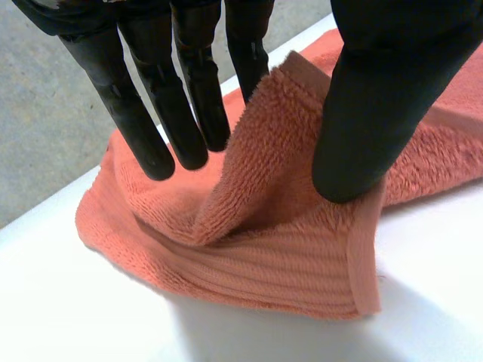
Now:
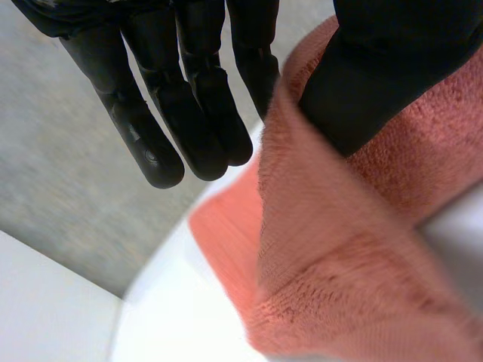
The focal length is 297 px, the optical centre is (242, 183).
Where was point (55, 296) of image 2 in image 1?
out of view
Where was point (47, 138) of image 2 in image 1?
out of view
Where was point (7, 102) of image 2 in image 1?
out of view
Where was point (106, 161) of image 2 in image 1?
out of view
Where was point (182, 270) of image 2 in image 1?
[32, 243]
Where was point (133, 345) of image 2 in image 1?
out of view
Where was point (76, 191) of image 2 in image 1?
out of view
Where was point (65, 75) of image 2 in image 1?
out of view
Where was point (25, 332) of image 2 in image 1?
out of view
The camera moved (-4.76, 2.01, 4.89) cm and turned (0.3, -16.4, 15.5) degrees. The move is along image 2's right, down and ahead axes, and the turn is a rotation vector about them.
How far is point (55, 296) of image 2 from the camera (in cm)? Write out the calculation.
Same point in image 1: out of view, so can't triangulate
Depth by eye ≈ 47.3 cm
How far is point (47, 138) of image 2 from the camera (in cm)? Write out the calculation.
Same point in image 1: out of view, so can't triangulate
Depth by eye ≈ 53.7 cm
